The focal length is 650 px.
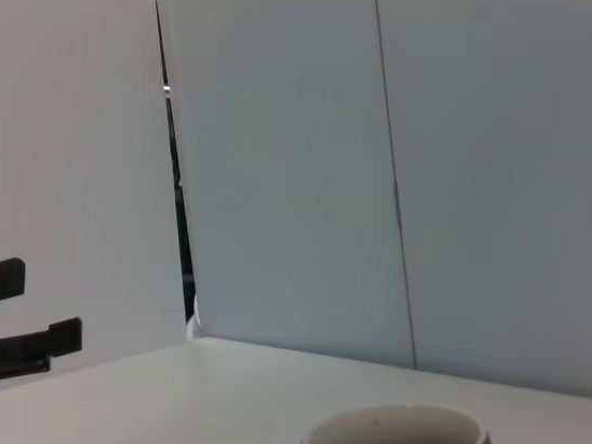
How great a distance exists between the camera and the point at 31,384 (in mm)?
818

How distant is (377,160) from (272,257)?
0.228 meters

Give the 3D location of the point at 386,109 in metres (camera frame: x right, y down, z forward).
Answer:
(0.098, -0.123, 0.705)

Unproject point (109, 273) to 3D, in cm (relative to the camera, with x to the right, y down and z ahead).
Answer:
(-26.2, 7.2, 91.3)

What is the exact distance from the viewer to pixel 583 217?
56.2 cm

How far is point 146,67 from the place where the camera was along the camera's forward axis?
968mm

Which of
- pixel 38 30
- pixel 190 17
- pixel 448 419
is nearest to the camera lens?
pixel 448 419

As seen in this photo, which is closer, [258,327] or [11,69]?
[11,69]

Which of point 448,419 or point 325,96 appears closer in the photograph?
point 448,419

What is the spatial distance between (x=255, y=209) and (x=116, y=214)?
7.91 inches

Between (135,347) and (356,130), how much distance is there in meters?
0.456

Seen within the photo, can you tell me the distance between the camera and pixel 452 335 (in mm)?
675

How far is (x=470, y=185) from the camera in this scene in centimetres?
63.9

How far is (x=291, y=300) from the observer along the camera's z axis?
0.857m

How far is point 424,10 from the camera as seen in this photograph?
0.656 metres

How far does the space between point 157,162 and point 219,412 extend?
45.7 cm

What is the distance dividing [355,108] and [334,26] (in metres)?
0.098

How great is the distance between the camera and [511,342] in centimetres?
62.6

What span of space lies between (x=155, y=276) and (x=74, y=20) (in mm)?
375

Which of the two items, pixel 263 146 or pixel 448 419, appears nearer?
pixel 448 419

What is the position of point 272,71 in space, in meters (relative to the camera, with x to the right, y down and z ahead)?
(-0.030, -0.193, 0.833)

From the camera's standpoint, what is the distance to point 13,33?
0.835m

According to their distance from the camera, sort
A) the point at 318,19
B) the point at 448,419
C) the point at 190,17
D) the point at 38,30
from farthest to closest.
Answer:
the point at 190,17 > the point at 38,30 > the point at 318,19 > the point at 448,419
